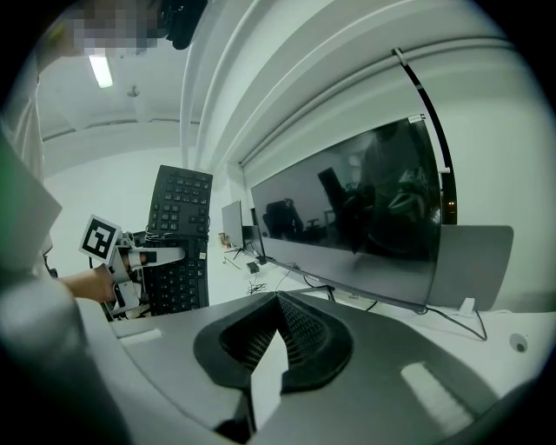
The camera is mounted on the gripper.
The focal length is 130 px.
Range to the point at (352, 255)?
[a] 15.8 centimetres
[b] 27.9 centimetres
b

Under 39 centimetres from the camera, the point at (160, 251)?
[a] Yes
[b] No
a

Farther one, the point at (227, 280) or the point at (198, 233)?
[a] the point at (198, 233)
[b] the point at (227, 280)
b

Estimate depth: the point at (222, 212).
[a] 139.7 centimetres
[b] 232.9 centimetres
a

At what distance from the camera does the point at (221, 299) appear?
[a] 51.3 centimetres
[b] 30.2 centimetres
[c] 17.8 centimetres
a

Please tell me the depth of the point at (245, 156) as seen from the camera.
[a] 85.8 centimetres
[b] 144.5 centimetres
b

